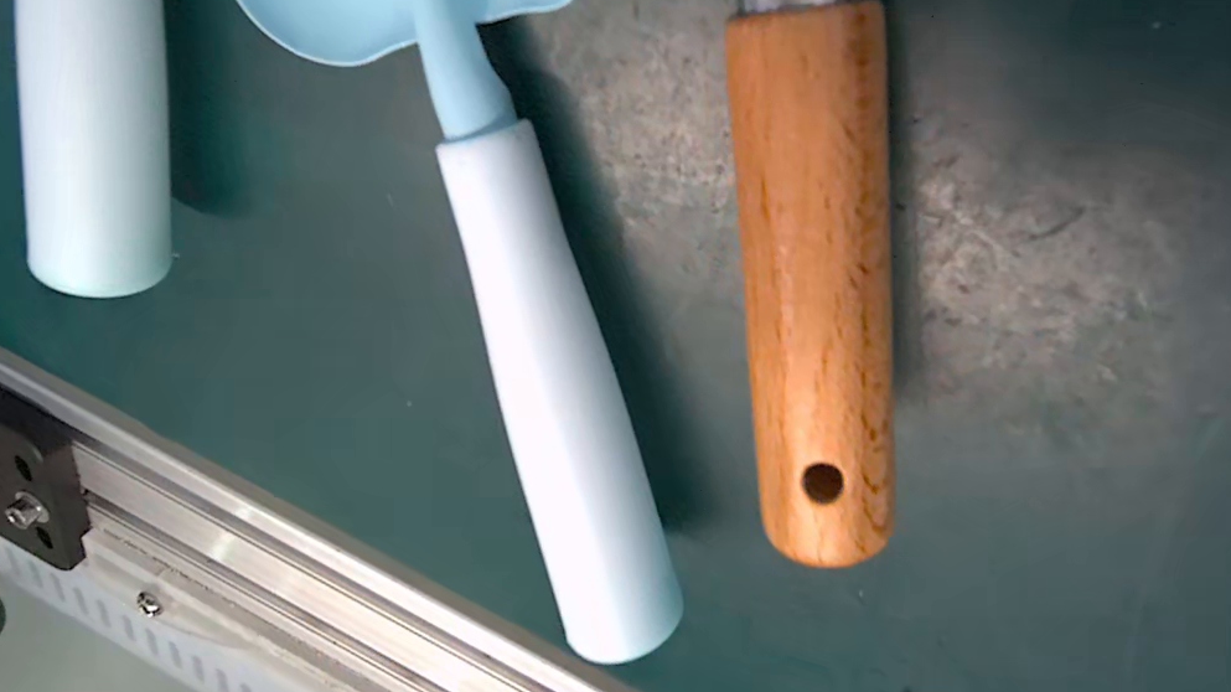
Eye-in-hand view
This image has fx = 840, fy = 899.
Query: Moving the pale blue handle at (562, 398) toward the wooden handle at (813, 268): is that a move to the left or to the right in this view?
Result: right
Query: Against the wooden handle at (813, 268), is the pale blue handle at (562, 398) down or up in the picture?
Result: down
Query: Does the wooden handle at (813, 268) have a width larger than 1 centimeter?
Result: Yes
